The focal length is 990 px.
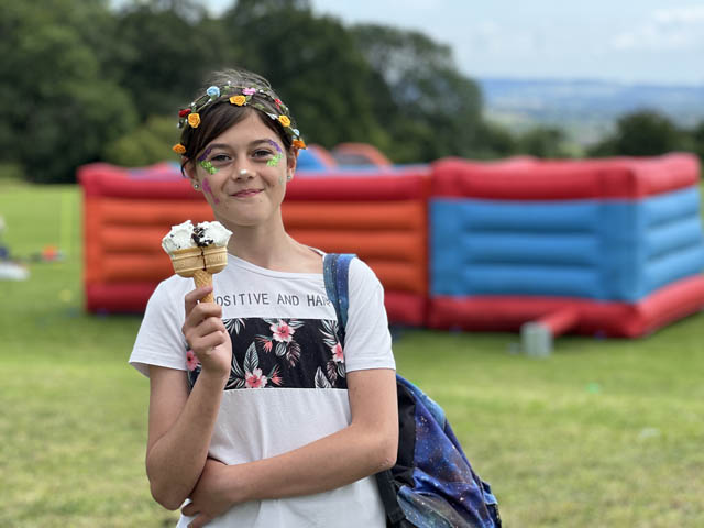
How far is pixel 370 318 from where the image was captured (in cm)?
177

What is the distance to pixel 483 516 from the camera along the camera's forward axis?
6.26ft

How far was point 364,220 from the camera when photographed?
8.64m

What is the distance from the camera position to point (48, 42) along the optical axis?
139 ft

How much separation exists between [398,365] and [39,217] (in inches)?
544

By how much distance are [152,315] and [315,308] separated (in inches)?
11.4

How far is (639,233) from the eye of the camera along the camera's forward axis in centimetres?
792

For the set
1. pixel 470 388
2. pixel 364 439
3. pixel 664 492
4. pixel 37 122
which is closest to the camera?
pixel 364 439

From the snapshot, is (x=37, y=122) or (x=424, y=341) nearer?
(x=424, y=341)

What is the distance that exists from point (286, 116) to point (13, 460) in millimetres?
3098

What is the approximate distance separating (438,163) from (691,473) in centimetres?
488

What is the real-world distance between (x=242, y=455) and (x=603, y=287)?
21.9 ft

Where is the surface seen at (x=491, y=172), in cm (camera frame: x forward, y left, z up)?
(835, -117, 78)

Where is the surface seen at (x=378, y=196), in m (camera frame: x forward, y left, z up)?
(8.63, -0.24, 0.59)

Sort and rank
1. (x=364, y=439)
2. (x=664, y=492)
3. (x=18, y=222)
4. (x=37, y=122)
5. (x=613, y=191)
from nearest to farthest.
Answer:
1. (x=364, y=439)
2. (x=664, y=492)
3. (x=613, y=191)
4. (x=18, y=222)
5. (x=37, y=122)

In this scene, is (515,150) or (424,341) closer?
(424,341)

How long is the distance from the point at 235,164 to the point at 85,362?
6.11m

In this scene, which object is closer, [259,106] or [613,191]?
[259,106]

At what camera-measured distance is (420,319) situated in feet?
28.4

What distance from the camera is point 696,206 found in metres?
9.59

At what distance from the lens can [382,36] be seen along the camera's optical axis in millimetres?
66688

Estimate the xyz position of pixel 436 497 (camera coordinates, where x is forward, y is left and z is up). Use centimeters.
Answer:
(186, -16, -44)

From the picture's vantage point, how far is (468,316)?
334 inches
